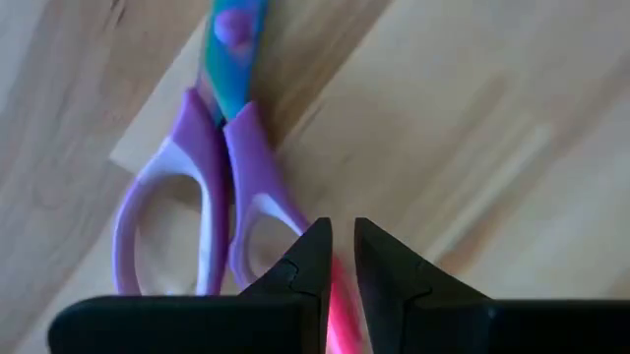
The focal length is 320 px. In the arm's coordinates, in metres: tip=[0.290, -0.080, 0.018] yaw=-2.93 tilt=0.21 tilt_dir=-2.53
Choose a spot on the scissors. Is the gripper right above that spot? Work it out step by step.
Scissors: pixel (215, 148)
Where the gripper would land: (331, 211)
Gap right in the picture ≈ -0.042 m
Gap up in the picture ≈ 0.029 m
Picture right, in the arm's axes = (cos(yaw), sin(yaw)) = (cos(-2.93), sin(-2.93)) = (-0.978, -0.210)
Picture up, in the arm's axes = (-sin(yaw), cos(yaw)) = (0.210, -0.978)
Move = gap right × picture right + gap up × picture up = -0.042 × (-0.978, -0.210) + 0.029 × (0.210, -0.978) = (0.047, -0.020) m
Target = tip + move = (0.290, -0.080) + (0.047, -0.020) = (0.337, -0.100) m
Distance to move = √(0.047² + (-0.020)²) = 0.051 m
Lined up (within 0.02 m)? 0.051 ≥ 0.02, so no
